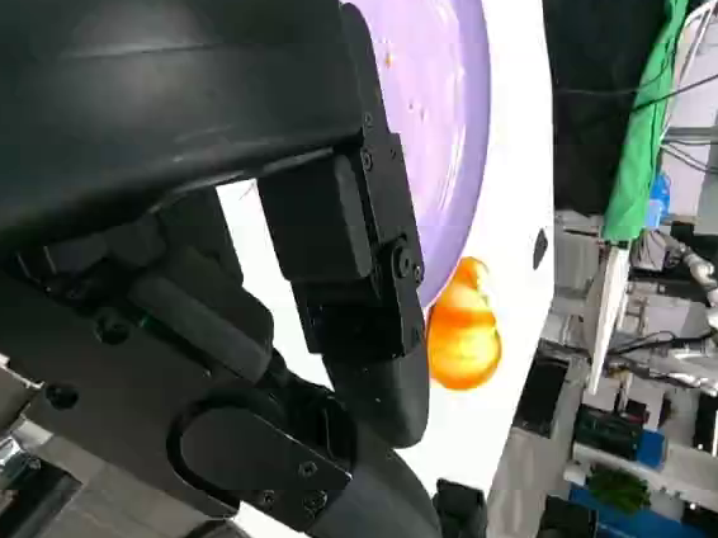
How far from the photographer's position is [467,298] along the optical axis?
1.194ft

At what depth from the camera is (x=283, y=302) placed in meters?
0.24

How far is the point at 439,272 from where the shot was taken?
334mm

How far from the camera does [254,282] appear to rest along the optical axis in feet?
0.71

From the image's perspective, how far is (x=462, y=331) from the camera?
14.07 inches

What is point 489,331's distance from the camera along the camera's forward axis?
366 mm

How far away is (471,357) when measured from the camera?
1.186 ft

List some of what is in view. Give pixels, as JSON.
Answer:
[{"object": "lilac plate", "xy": [449, 102]}]

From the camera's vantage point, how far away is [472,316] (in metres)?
0.36
